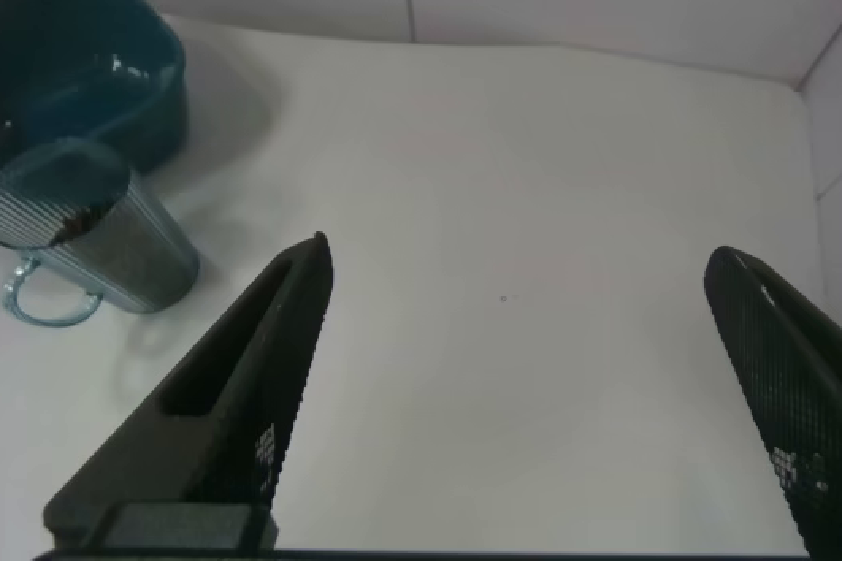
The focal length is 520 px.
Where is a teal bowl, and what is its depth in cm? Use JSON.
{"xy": [80, 53], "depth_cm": 47.5}
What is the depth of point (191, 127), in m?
0.469
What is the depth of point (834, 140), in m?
0.429
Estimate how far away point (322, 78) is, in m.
0.499
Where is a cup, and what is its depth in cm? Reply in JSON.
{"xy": [68, 209], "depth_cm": 35.3}
